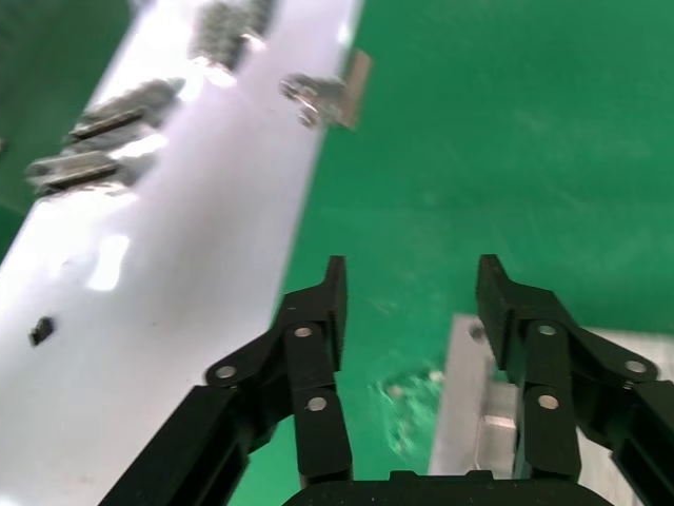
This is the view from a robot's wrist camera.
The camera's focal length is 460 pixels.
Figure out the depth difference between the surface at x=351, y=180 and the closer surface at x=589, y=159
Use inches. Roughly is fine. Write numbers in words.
Two inches.
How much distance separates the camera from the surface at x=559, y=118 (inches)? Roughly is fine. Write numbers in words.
Eleven inches.
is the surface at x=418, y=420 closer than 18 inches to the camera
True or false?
True.
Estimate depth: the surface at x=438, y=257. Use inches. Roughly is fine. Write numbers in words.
Ten inches.
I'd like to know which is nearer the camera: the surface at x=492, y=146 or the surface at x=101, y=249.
The surface at x=492, y=146.
